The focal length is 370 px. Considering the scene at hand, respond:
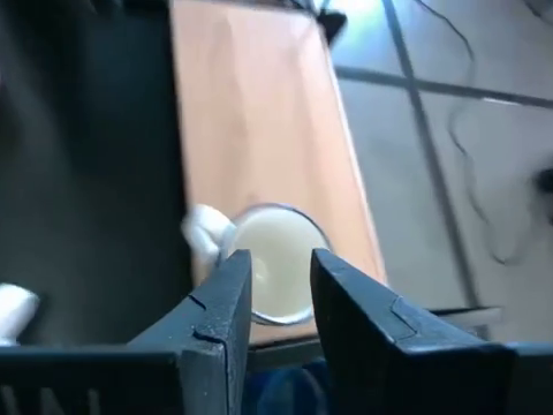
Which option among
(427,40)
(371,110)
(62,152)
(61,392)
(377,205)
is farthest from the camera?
(427,40)

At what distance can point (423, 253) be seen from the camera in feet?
5.24

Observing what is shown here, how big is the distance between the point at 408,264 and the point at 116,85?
4.549ft

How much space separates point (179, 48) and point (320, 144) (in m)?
0.20

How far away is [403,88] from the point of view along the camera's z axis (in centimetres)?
189.0

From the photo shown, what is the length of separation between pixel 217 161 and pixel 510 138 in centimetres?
215.5

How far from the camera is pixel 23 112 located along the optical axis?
1.229ft

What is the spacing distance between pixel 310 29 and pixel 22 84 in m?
0.36

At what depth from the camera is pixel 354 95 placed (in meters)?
1.75

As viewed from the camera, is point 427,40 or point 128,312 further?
point 427,40

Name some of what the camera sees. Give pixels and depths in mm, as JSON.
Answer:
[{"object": "printed mug", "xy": [273, 264], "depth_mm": 257}]

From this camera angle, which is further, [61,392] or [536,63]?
[536,63]

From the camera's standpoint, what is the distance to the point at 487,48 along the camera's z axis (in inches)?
89.65

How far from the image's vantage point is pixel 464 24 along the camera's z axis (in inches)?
89.93

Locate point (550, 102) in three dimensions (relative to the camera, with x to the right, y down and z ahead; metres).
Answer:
(1.638, -0.632, 2.315)

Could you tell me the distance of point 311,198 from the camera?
0.42 metres

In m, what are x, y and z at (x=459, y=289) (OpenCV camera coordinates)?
(0.765, 0.346, 1.604)

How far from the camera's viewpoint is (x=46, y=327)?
1.048 ft
